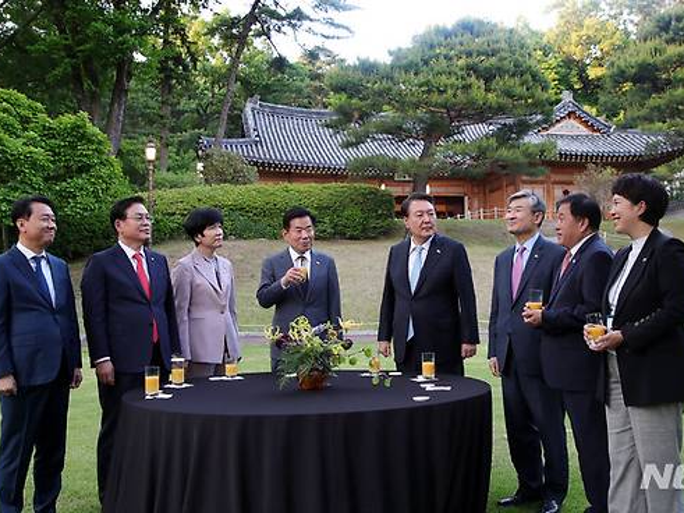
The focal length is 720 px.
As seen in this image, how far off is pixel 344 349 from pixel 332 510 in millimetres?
861

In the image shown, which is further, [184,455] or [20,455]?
[20,455]

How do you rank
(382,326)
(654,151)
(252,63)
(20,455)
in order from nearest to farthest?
(20,455)
(382,326)
(654,151)
(252,63)

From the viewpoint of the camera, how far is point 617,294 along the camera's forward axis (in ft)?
9.98

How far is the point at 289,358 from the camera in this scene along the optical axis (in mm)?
3362

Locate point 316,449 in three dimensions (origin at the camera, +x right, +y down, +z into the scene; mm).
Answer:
(-95, 737, 2747)

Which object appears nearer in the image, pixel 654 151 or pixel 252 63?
pixel 654 151

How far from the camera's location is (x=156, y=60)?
66.5ft

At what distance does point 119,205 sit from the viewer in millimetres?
4161

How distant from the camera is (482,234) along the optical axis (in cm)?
2089

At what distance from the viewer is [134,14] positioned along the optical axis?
19640 mm

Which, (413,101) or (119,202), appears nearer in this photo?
(119,202)

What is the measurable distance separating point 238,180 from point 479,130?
32.5ft

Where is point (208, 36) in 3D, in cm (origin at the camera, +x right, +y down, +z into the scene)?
(-499, -820, 2707)

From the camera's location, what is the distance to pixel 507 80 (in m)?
18.4

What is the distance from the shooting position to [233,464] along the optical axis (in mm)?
2741

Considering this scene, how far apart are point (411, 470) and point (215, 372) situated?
2006 mm

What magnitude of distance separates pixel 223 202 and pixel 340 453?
1711 cm

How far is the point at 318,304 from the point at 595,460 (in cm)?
191

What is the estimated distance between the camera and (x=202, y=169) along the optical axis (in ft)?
69.6

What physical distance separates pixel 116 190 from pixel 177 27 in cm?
772

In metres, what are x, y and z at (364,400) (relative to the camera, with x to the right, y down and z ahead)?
(0.10, 0.62, 3.09)

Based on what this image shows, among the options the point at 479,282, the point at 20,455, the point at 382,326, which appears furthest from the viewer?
the point at 479,282
